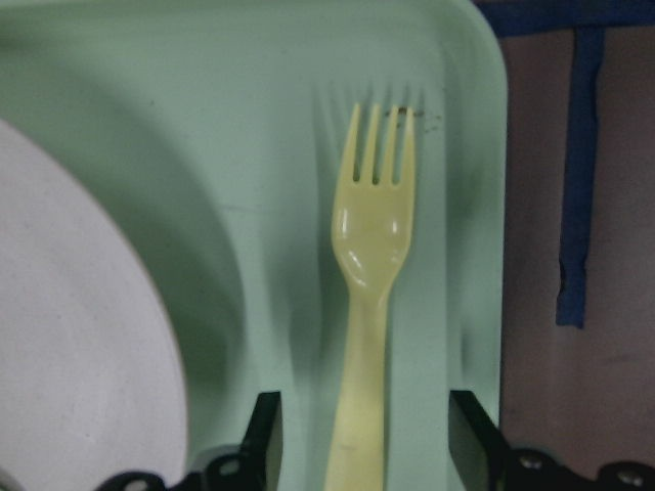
The z-distance from the camera to pixel (x=513, y=143) is 6.0 inches.
The picture puts pixel (x=122, y=244) at a depth of 5.2 inches.
The estimated depth of pixel (x=227, y=196) from the camera is 5.9 inches.
Seen from the camera, pixel (x=630, y=284) lies at a depth of 6.6 inches.
Measured from the camera, pixel (x=167, y=159) is 5.8 inches away.
The picture puts pixel (x=64, y=96) at a depth of 5.5 inches.
The distance separating pixel (x=167, y=159) and pixel (x=513, y=143) is roughly 4.3 inches.
From the viewpoint of this photo, pixel (x=411, y=341) is 6.5 inches away.
